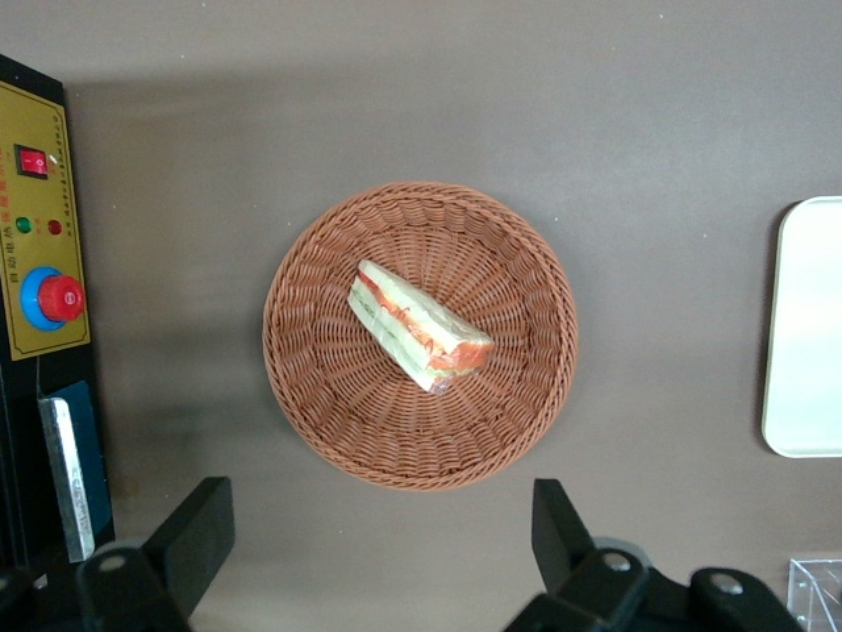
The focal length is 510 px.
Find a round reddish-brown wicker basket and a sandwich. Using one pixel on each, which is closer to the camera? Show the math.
Round reddish-brown wicker basket: pixel (296, 342), depth ≈ 50.7 cm
Sandwich: pixel (419, 329), depth ≈ 42.0 cm
Depths: 42.0 < 50.7
Closer: sandwich
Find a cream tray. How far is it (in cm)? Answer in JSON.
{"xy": [808, 329], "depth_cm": 51.2}
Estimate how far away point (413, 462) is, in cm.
51.3
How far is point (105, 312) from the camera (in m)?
0.535
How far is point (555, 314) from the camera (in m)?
0.473
